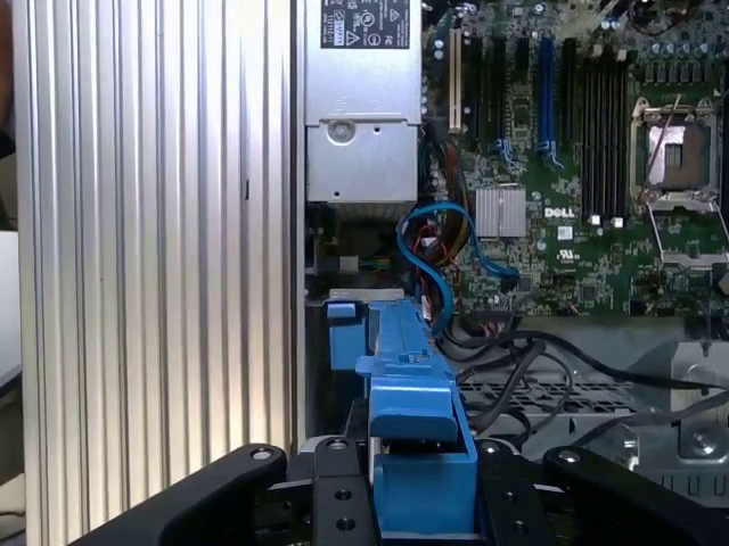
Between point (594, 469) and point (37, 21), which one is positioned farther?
point (37, 21)

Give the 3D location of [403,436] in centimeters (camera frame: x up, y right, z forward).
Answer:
(-3.8, 1.0, 10.9)

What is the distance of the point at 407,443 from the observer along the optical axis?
11.2 cm

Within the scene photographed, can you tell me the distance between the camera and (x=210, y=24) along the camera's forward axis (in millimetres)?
404

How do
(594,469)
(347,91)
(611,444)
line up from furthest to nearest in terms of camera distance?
(611,444) → (347,91) → (594,469)

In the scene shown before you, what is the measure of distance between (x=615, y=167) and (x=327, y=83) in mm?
283

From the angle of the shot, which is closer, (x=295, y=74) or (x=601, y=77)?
(x=295, y=74)

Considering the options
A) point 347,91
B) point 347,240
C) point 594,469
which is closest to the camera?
point 594,469

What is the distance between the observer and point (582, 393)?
1.237 feet

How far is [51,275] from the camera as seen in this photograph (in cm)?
40.1

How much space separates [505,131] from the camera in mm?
394

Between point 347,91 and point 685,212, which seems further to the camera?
point 685,212

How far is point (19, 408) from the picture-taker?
1.568 ft

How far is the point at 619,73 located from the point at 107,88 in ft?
1.489

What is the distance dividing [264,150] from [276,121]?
2.9cm

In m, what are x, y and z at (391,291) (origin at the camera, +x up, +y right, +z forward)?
(-0.008, 0.016, 0.268)

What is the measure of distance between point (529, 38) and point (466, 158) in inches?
4.66

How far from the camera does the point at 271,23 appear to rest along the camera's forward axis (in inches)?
15.96

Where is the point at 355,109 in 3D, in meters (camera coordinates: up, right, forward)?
(0.094, -0.004, 0.250)

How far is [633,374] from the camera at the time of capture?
353mm

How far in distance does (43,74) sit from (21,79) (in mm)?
21

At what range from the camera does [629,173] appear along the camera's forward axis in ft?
1.297

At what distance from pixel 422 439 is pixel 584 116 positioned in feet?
1.254
